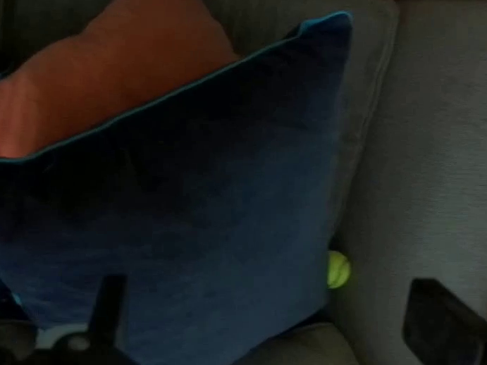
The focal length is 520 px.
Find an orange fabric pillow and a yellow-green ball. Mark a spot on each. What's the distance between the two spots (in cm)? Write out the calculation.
Orange fabric pillow: at (107, 67), depth ≈ 57.8 cm
Yellow-green ball: at (339, 269), depth ≈ 83.3 cm
Offset across the image ≈ 42.0 cm
Depth offset = 83.3 − 57.8 = 25.5 cm
Straight-line distance = √(offset across the image² + depth offset²) = √(42.0² + 25.5²) = 49.1 cm
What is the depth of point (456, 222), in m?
0.693
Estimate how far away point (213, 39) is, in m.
0.630
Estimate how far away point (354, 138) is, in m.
0.787
